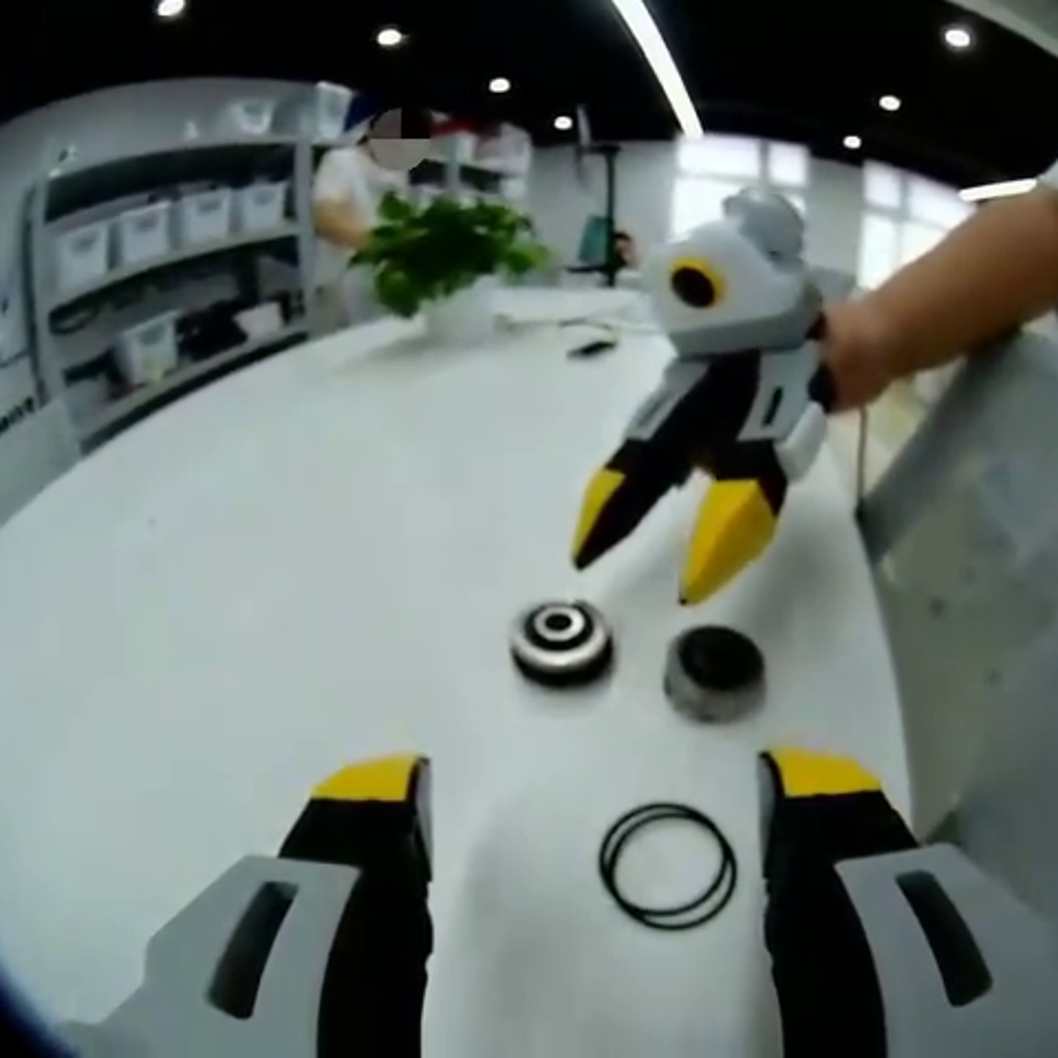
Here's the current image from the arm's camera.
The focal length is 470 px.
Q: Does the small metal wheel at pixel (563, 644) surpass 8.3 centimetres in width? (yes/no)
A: no
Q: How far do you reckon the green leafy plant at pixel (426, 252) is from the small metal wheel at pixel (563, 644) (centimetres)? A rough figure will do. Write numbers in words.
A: seventy-four centimetres
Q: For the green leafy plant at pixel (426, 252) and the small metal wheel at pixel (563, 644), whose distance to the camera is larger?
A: the green leafy plant
